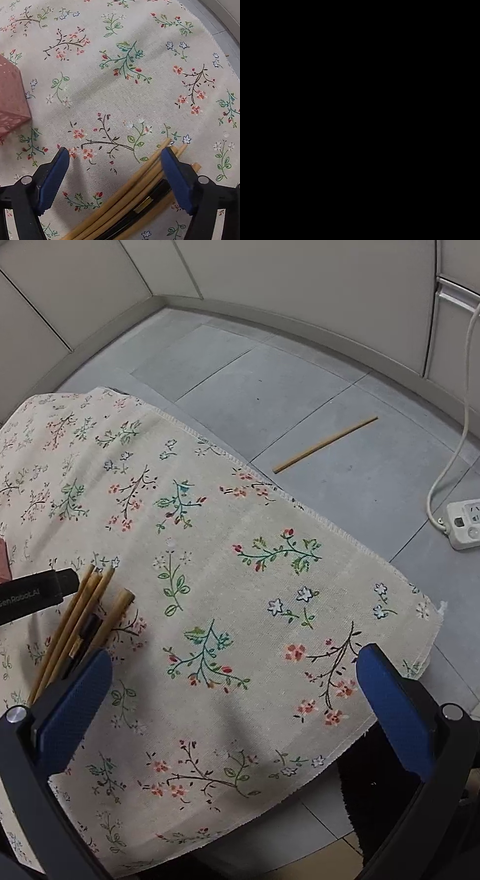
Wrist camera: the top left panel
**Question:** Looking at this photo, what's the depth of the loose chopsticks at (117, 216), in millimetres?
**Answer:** 124 mm

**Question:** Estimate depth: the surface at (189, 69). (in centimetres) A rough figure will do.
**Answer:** 15 cm

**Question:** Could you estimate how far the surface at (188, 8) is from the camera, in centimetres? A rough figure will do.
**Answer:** 47 cm

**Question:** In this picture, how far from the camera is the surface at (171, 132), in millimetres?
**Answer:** 138 mm

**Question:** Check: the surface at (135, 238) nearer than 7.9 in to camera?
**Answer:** yep

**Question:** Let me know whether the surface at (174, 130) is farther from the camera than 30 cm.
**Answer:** nope

